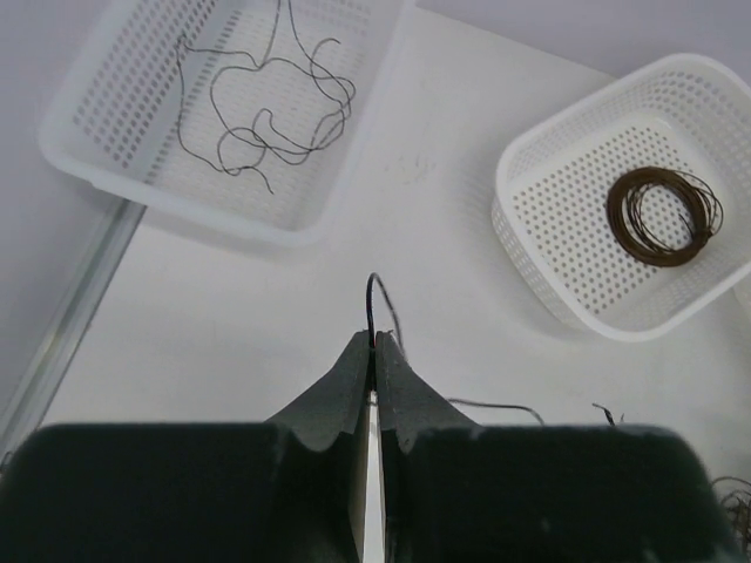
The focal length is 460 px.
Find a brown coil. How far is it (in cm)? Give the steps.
Pixel: (629, 188)
Edge pixels: (624, 175), (699, 250)
Apparent span = √((699 - 624)² + (250 - 175)²) = 106 px
Physical span ≈ 12.7 cm
Depth = focal length · physical span / apparent span = 460 · 12.7 / 106 = 55.1 cm
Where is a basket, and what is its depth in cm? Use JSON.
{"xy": [678, 114], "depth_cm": 57.5}
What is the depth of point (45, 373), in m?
0.473
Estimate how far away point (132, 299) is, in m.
0.480
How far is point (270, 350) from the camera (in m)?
0.476
